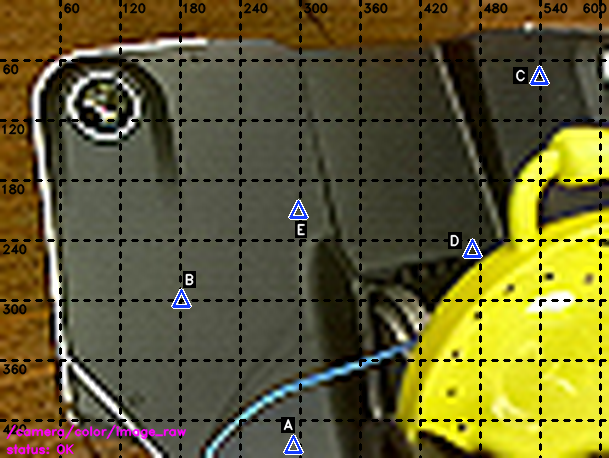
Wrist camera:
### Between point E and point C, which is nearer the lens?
Point E

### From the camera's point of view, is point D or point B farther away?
Point D

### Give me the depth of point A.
39.7 cm

